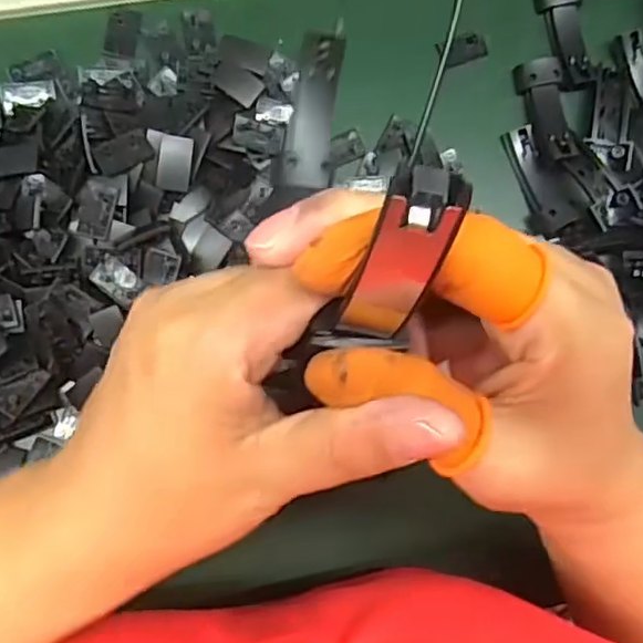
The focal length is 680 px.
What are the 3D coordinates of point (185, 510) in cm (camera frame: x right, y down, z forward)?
(-3.7, 5.1, 18.3)

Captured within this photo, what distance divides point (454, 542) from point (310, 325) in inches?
8.14

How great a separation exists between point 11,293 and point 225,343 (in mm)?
191

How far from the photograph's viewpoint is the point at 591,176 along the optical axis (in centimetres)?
35.8

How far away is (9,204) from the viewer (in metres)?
0.309

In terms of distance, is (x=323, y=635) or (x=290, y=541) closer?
(x=323, y=635)

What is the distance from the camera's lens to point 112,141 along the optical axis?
317mm

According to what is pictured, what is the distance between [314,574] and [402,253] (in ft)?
0.812

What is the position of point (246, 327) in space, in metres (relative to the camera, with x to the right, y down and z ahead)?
(-0.018, 0.001, 0.164)

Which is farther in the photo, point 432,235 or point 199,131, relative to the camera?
point 199,131

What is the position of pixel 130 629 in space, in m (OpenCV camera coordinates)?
(-0.063, 0.102, 0.225)

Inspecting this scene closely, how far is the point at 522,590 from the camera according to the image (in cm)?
31.2

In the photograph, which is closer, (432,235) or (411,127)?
(432,235)

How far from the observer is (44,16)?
0.344 meters

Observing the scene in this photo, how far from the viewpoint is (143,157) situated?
0.320 metres

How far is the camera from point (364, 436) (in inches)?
6.31

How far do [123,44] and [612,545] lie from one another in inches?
12.37

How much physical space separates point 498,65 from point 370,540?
0.858 feet

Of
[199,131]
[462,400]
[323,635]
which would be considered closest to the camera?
[462,400]

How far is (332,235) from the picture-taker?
154 mm

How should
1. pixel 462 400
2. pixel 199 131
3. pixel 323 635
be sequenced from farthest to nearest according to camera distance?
pixel 199 131 → pixel 323 635 → pixel 462 400

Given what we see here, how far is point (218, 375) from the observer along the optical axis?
16.5 cm

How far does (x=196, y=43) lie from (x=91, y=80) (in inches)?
2.25
